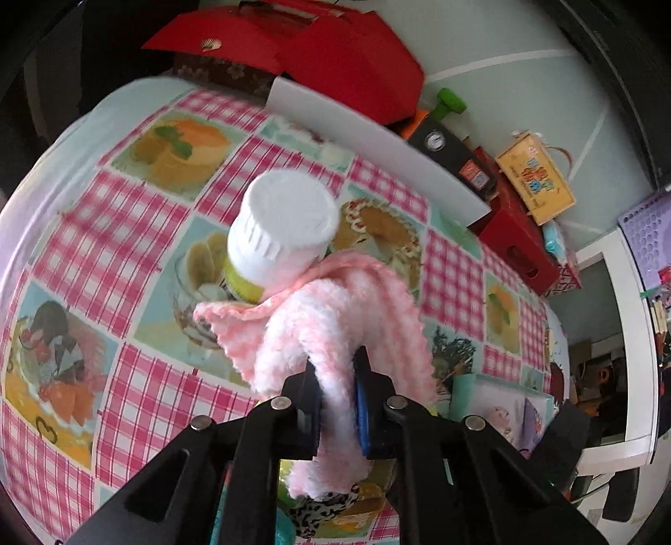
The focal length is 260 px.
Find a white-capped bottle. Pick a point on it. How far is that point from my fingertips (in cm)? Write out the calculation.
Where the fingertips would meet: at (333, 355), depth ≈ 13.1 cm
White-capped bottle: at (284, 221), depth ≈ 11.4 cm
Forward = object depth − fingertip depth = 11.4 − 13.1 = -1.7 cm
Right of the fingertips ≈ -2.2 cm
Down from the fingertips ≈ -6.5 cm
Distance = √(forward² + right² + down²) = √((-1.7)² + (-2.2)² + (-6.5)²) = 7.1 cm
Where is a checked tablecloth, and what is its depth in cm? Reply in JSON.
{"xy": [126, 234], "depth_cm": 15.9}
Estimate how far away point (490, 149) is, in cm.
52.2
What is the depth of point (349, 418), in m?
0.09
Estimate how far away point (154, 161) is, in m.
0.18
